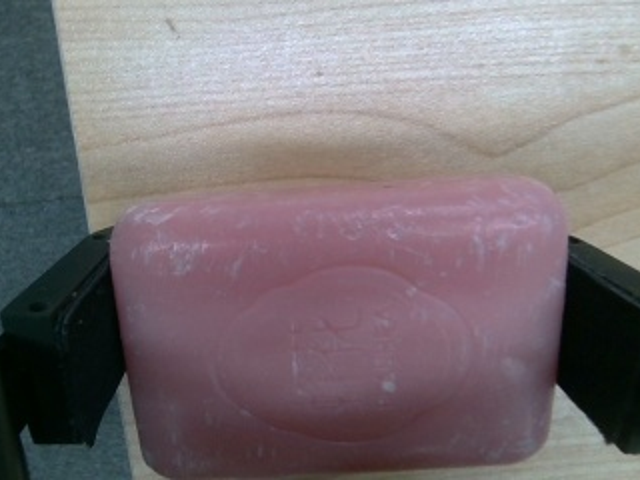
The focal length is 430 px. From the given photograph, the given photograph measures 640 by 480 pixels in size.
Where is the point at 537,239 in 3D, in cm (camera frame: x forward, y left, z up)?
(7.0, -3.3, 0.0)

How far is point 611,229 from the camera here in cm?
10.3

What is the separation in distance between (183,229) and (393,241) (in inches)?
1.28

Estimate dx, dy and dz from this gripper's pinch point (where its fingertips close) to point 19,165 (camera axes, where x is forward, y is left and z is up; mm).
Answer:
(626, 549, 144)

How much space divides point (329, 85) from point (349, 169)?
18 millimetres

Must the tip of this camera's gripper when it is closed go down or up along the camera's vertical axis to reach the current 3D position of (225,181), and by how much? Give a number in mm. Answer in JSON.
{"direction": "up", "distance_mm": 20}

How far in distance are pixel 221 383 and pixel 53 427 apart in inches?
1.07

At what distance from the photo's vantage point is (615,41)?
9.5cm

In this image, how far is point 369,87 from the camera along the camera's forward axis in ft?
0.307

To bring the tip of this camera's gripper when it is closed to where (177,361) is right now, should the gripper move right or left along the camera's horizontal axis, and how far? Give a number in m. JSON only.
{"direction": "left", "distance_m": 0.024}

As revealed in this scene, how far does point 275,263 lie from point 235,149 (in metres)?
0.038

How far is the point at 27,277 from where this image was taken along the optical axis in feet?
2.516

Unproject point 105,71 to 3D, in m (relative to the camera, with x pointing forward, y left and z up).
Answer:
(0.089, 0.047, 0.037)

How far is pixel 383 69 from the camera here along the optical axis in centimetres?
9.3

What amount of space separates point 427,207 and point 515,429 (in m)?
0.043

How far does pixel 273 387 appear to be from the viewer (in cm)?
7.2

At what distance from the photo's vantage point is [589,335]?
78 mm

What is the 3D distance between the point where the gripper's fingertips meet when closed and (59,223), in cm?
80.3

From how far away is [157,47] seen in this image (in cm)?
8.9

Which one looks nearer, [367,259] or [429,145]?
[367,259]

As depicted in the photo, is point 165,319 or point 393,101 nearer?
point 165,319

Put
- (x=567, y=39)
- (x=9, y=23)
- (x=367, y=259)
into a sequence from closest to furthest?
(x=367, y=259)
(x=567, y=39)
(x=9, y=23)

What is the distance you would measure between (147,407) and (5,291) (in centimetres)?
90.4

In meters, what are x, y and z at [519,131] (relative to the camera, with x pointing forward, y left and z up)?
(0.097, -0.043, 0.024)

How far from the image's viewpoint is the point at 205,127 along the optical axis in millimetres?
93

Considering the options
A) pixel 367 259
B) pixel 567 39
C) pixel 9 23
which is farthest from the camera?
pixel 9 23

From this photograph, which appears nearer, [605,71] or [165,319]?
[165,319]
